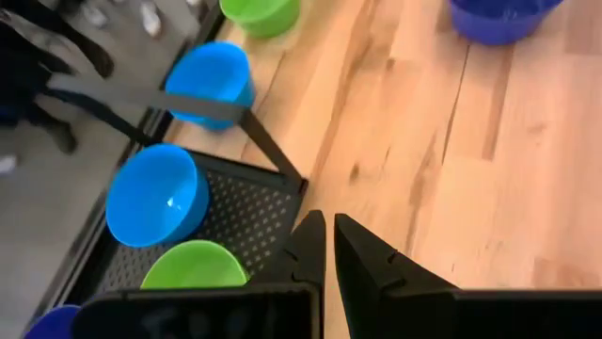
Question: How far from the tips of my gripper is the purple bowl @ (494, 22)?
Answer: 31.6 cm

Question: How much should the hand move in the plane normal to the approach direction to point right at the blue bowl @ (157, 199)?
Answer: left 19.6 cm; down 10.8 cm

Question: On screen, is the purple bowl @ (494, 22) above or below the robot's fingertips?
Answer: above

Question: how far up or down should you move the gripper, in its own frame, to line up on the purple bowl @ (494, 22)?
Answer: up 9.4 cm

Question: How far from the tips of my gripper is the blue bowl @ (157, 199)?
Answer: 33.7 cm

